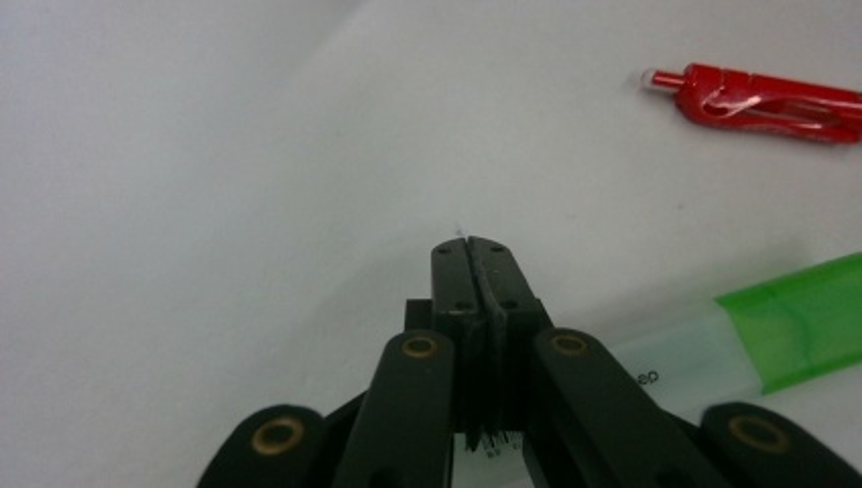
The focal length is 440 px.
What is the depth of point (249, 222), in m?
0.132
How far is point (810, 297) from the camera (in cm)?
10.5
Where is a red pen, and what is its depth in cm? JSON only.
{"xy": [763, 98], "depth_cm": 12.4}
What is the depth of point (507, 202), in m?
0.130
